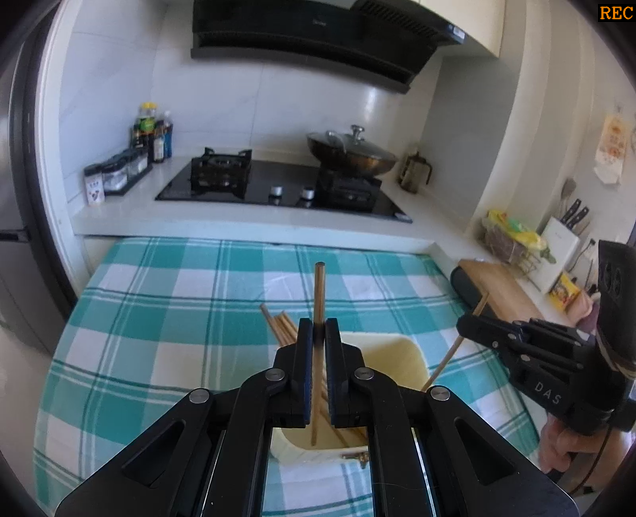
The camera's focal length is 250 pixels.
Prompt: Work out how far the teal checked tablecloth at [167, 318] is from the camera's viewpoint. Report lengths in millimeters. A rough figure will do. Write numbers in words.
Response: three hundred forty-nine millimetres

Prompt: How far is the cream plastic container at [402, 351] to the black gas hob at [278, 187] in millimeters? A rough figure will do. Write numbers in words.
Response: five hundred twenty-two millimetres

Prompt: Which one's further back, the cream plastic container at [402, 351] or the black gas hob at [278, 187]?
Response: the black gas hob

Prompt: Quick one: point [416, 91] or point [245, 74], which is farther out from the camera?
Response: point [416, 91]

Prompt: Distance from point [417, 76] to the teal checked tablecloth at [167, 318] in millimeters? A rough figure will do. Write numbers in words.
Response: one thousand two hundred eighty-nine millimetres

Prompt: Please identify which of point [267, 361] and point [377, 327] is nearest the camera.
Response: point [267, 361]

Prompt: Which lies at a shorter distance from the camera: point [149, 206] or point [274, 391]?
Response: point [274, 391]

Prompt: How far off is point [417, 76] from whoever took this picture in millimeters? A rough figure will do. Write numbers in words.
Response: eight hundred twenty-four millimetres

